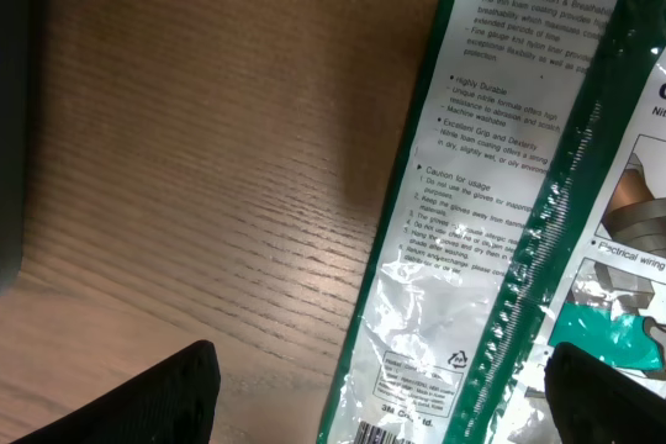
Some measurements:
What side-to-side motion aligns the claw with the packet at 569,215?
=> right by 7.3 cm
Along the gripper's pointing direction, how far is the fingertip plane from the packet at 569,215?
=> 6.8 cm
